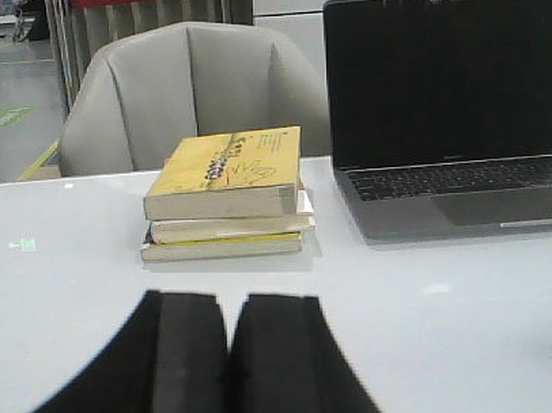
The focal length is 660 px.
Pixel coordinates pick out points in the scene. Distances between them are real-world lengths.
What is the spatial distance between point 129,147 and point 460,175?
591 mm

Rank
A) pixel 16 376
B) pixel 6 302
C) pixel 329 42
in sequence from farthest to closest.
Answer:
pixel 329 42 → pixel 6 302 → pixel 16 376

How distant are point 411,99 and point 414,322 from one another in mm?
387

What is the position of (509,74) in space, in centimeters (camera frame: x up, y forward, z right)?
(16.0, 82.7, 28.0)

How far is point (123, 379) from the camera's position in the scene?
0.087 metres

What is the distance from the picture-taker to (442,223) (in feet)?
2.168

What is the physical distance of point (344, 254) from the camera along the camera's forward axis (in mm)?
627

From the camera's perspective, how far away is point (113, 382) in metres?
0.086

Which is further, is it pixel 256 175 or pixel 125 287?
pixel 256 175

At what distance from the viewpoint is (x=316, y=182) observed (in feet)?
2.711

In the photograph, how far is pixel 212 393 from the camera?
89 mm

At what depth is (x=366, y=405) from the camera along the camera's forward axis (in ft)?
0.290

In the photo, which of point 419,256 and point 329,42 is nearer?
point 419,256

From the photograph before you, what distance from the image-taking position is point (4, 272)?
24.96 inches

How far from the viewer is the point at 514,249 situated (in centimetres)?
61.8

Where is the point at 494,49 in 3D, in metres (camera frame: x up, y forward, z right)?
(0.189, 0.819, 0.261)

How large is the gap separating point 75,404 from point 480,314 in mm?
474

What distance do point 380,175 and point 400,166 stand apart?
0.049m

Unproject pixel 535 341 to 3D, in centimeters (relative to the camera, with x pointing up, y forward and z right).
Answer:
(-9.3, 48.0, 17.8)

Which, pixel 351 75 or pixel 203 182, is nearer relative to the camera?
pixel 203 182

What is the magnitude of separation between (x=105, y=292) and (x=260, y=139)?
0.278m

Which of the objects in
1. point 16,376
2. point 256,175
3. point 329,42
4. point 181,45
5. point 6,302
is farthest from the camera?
point 181,45

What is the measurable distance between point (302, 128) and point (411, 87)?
0.334 metres
